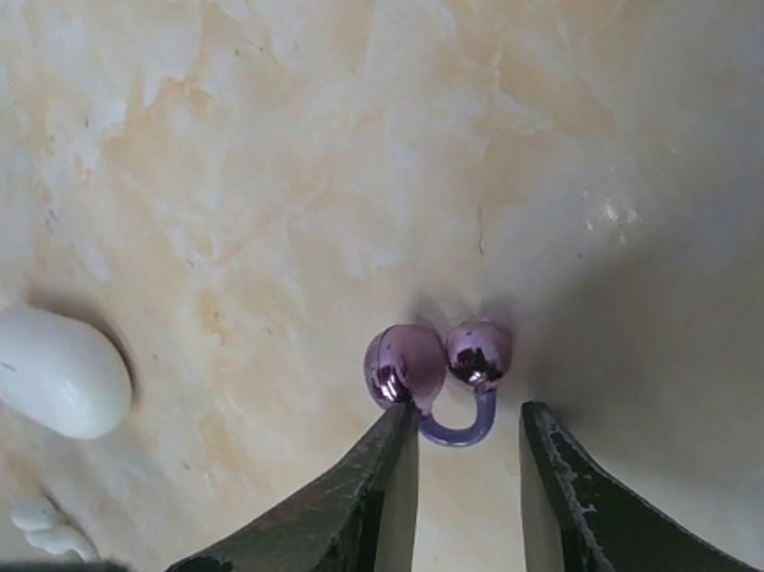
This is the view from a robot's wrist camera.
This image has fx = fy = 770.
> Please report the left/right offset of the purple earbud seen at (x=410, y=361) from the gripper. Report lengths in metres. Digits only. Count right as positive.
-0.012
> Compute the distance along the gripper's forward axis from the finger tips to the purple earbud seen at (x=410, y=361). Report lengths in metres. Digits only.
0.012
